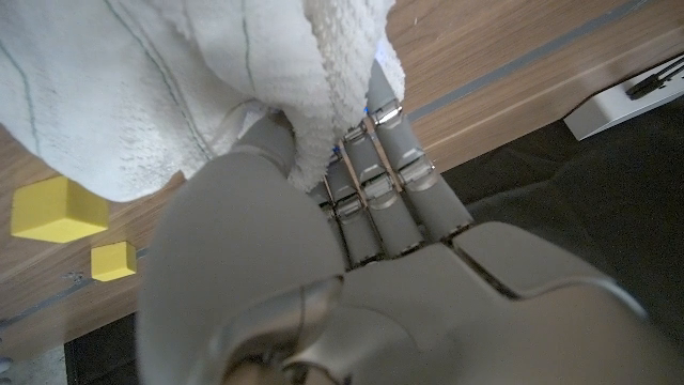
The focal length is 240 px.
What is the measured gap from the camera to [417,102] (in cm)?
21.4

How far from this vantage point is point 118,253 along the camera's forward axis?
0.228 metres

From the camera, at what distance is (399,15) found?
12.8cm

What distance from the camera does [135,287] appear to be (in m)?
0.372

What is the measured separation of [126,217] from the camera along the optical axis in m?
0.197

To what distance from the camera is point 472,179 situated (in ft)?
1.462

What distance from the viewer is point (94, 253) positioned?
0.223 m
